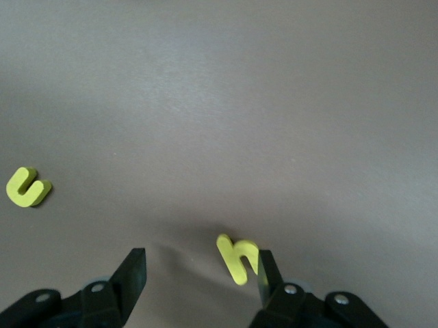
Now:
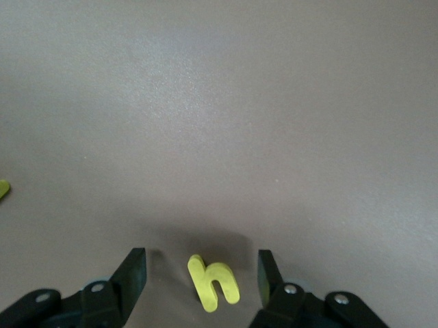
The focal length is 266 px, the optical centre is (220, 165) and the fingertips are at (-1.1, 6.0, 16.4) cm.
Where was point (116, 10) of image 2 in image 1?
[130, 14]
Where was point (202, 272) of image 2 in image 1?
[230, 249]
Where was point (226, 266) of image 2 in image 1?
[252, 242]
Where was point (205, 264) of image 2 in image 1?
[233, 242]
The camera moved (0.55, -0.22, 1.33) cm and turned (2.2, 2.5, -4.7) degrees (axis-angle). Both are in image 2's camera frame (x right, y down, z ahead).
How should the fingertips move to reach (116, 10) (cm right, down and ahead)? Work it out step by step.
Match in image 1: (130, 14)
Lens distortion: small
Corrected for the turn = (130, 14) rotated by (-2.2, -2.5, 4.7) degrees = (131, 18)
Parallax in x = 131 - 116 = 15 px
Pixels from centre = 131 - 220 = -89 px
Depth = (focal length * move right - pixels from centre * move ahead) / parallax = (266 * 0.55 - (-89) * 1.33) / 15 = (146.3 - (-118.37)) / 15 = 264.67 / 15 = 17.6 cm
Right of the camera ≈ -7.0 cm
Down from the camera ≈ -10.4 cm
From the fingertips = (right, down, depth) - fingertips = (-7.0, -10.4, 17.6) - (-1.1, 6.0, 16.4) = (-5.9, -16.4, 1.2) cm
Between the fingers? no
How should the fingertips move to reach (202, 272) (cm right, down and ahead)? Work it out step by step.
Match in image 1: (230, 249)
Lens distortion: small
Corrected for the turn = (230, 249) rotated by (-2.2, -2.5, 4.7) degrees = (211, 260)
Parallax in y = 260 - 272 = -12 px
Pixels from centre = 260 - 165 = 95 px
Depth = (focal length * move down - pixels from centre * move ahead) / parallax = (266 * (-0.22) - 95 * 1.33) / (-12) = (-58.52 - 126.35) / (-12) = -184.87 / (-12) = 15.4 cm
Right of the camera = (x - centre x) * depth / focal length = (202 - 220) * 15.4 / 266 = -1.0 cm
Down from the camera = (y - centre y) * depth / focal length = (272 - 165) * 15.4 / 266 = 6.2 cm
From the fingertips = (right, down, depth) - fingertips = (-1.0, 6.2, 15.4) - (-1.1, 6.0, 16.4) = (0.1, 0.2, -1.0) cm
Between the fingers? yes
